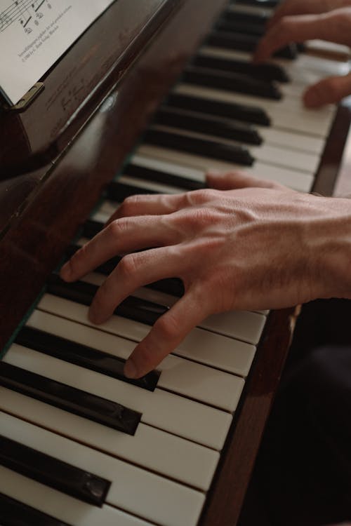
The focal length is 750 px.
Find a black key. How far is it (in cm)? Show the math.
Pixel: (82, 356)
Endpoints: (19, 332), (156, 384)
Size in pixels = √((156 - 19)² + (384 - 332)²) = 147 px
Actual size ≈ 9.0 cm
Depth = focal length · actual size / size in pixels = 750 · 9.0 / 147 = 45.9 cm
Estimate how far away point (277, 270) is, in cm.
45.5
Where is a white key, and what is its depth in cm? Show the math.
Pixel: (132, 398)
Endpoints: (8, 352), (227, 432)
Size in pixels = √((227 - 8)² + (432 - 352)²) = 233 px
Actual size ≈ 13.8 cm
Depth = focal length · actual size / size in pixels = 750 · 13.8 / 233 = 44.4 cm
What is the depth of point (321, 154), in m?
0.600
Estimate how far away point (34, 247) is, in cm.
47.2
